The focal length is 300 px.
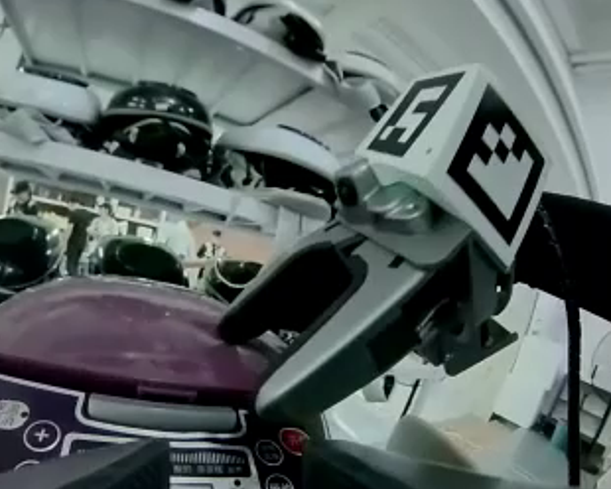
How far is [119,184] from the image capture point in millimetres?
573

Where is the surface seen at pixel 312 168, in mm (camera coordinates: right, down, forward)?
(20, -187, 751)

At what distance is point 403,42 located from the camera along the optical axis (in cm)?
189.9

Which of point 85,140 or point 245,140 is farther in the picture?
point 245,140

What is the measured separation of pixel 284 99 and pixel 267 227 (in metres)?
0.521

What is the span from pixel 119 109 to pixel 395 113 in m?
0.665

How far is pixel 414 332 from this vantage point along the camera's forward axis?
5.02 inches

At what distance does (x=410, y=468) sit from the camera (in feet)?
0.216

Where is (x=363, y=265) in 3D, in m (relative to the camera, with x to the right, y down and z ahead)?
(0.028, 0.010, 0.147)

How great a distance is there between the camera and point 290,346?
0.126 metres

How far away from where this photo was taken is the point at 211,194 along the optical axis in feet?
2.220

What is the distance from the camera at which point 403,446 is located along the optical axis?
0.617m

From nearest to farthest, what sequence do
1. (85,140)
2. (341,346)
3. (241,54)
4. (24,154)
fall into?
(341,346), (24,154), (85,140), (241,54)

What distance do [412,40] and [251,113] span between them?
1.415 meters

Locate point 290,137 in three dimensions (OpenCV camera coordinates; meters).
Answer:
(-0.032, -0.279, 0.775)

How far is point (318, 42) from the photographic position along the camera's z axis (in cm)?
75.2

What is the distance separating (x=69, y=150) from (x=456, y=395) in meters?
4.697

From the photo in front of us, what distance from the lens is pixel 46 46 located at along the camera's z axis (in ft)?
2.298

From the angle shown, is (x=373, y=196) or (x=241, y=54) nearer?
(x=373, y=196)

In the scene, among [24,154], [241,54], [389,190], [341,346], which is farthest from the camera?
[241,54]

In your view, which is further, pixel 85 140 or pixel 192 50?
pixel 192 50

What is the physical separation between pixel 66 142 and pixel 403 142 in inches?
27.38

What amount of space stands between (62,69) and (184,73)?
1.672ft
